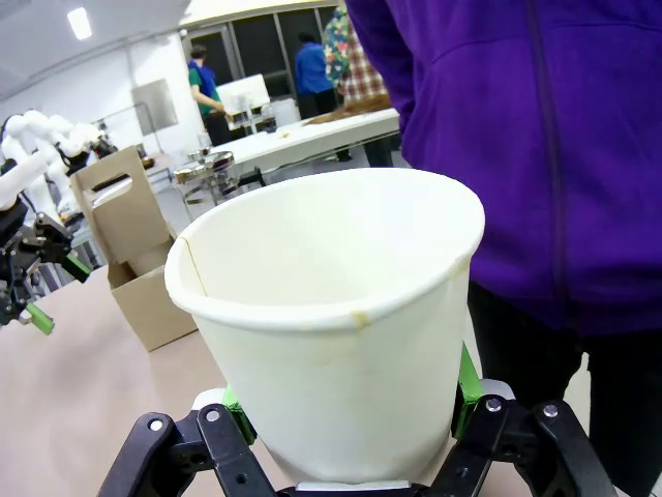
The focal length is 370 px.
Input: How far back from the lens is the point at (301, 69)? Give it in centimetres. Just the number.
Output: 407.9
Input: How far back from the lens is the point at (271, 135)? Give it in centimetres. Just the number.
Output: 181.1
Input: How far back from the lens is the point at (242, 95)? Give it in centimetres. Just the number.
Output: 454.6
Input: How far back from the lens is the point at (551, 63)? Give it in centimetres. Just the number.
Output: 18.2
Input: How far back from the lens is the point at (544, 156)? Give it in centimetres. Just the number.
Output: 21.3
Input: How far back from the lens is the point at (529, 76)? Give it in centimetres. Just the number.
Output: 19.7
